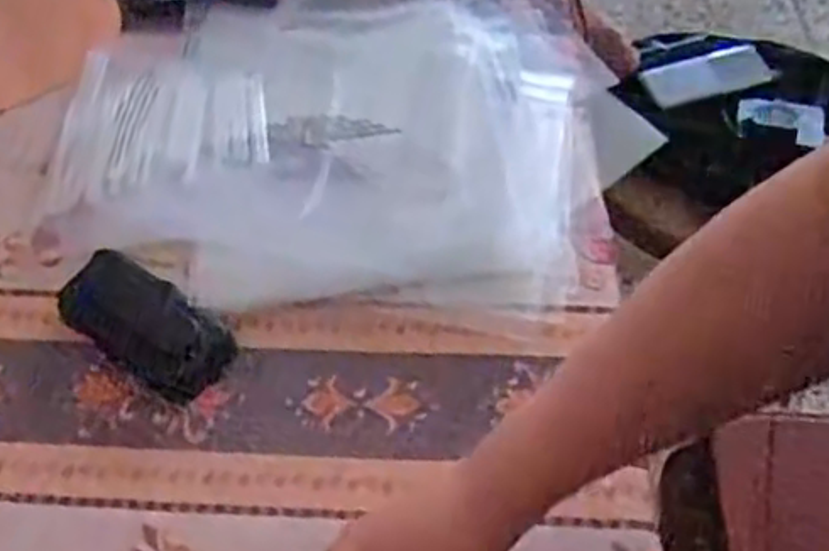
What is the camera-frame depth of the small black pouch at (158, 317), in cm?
57.3
